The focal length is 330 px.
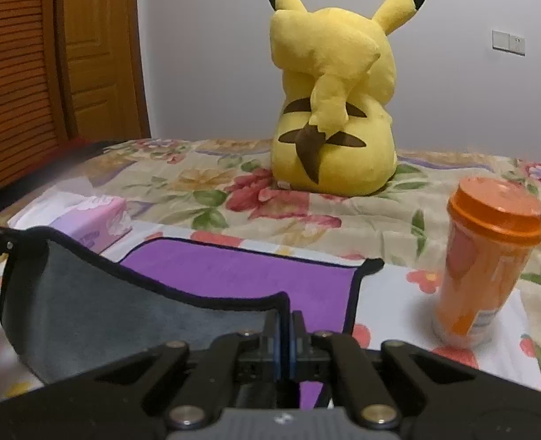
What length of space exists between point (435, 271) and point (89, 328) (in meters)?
0.364

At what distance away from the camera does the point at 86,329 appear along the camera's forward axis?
0.610ft

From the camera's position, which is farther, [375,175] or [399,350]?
[375,175]

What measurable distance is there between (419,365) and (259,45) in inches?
65.47

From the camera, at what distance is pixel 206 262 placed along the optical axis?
373mm

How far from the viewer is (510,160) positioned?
66.3cm

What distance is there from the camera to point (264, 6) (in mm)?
1361

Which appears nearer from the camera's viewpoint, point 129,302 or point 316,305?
point 129,302

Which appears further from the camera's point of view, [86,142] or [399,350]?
[86,142]

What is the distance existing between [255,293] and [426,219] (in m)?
0.313

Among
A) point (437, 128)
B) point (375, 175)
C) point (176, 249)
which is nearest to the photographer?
point (176, 249)

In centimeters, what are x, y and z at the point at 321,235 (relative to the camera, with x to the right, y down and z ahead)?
(7.2, 2.1, 45.9)

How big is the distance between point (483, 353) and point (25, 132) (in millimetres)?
1065

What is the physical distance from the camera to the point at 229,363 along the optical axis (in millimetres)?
75

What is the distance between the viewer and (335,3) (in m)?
1.247

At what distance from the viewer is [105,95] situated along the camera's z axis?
4.994 ft

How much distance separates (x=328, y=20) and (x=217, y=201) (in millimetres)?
370

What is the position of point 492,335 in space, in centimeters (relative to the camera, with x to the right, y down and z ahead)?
(20.6, 10.4, 23.9)

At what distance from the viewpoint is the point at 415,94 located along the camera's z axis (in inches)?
51.43

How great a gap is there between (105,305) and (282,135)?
46.3cm

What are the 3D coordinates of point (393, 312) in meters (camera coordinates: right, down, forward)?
(0.116, 0.086, 0.286)

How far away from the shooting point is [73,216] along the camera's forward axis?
0.380 metres

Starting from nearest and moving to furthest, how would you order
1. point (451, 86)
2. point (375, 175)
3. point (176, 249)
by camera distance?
1. point (176, 249)
2. point (375, 175)
3. point (451, 86)
